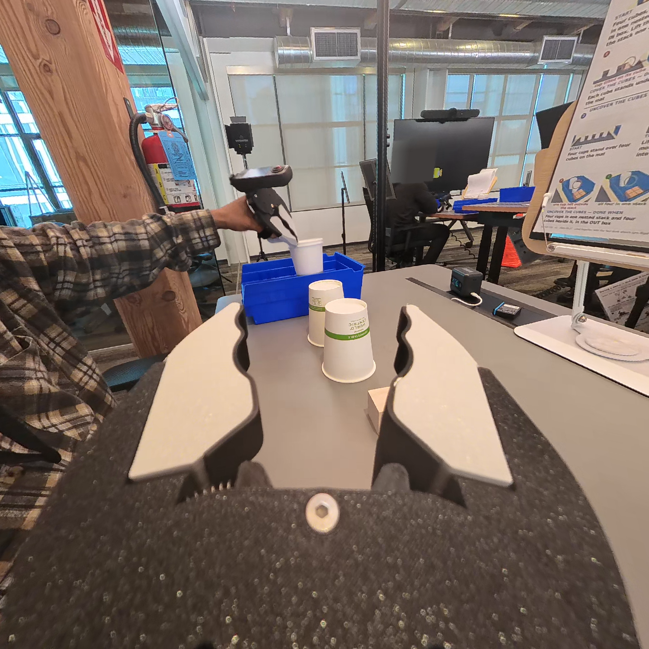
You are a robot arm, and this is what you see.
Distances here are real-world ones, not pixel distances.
Input: Report the point-to-point distance between the point at (x=454, y=176) and the point at (x=236, y=219). A rough figure will do.
Output: They're about 16 feet apart.
Input: Depth estimate for the point at (x=555, y=112), please. A rough figure will do.
Output: 5 feet or so.
Input: what is distance of the point at (x=199, y=66) to the camera
A rough figure will do.
Output: Close to 11 feet.
Input: Pick the nearer of the point at (x=615, y=226) and the point at (x=507, y=42).
Output: The point at (x=615, y=226) is in front.
Input: What's the range from the camera to the point at (x=236, y=219)? A rough figure will do.
Output: Roughly 2 feet from the viewpoint.
Input: Under 10 feet from the camera, the point at (x=454, y=176)?
Output: no
Input: How much is the distance from the point at (x=615, y=226) to the point at (x=199, y=66)? A rough figure will do.
Output: It's about 15 feet.
